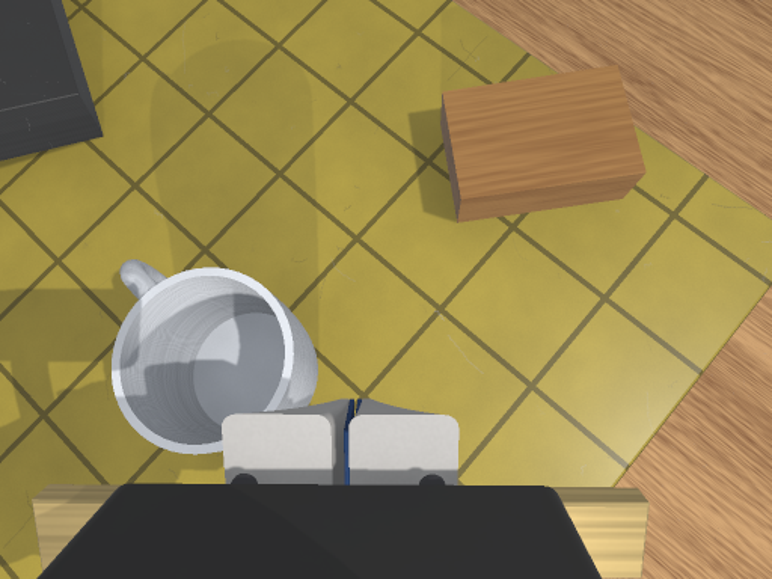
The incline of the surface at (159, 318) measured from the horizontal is 89 degrees.
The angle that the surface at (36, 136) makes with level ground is 90 degrees.
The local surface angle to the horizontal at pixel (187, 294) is 89 degrees.
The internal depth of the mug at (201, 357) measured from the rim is 6.3 centimeters.
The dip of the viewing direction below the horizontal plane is 76 degrees.
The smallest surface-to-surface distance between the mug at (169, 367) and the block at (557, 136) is 9.4 centimeters.
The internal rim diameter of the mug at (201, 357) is 6.5 centimeters.
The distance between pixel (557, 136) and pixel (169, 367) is 21.2 centimeters.
